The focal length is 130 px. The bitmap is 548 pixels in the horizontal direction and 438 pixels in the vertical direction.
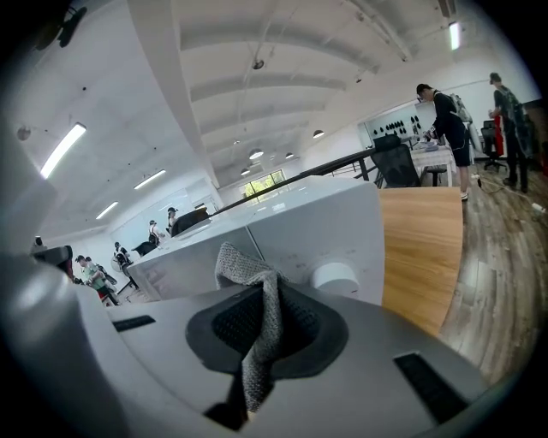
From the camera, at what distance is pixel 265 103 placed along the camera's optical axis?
3.43 meters

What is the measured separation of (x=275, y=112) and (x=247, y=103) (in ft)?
4.39

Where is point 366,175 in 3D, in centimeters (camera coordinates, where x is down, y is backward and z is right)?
(-50.1, -129.0, 108.4)

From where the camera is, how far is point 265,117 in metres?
4.20

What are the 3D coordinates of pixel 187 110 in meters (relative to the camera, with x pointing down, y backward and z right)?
(-1.170, -1.006, -0.935)

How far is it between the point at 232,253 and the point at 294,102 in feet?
18.58

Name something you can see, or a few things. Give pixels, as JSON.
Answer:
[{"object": "knob", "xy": [334, 277]}]

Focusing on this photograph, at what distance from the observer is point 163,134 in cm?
271.7

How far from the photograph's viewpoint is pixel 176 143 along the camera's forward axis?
3.36 meters

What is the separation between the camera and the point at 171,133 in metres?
2.85

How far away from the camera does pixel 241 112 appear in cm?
350.4

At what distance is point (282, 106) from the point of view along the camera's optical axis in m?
3.86

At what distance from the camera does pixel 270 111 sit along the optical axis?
12.997 ft
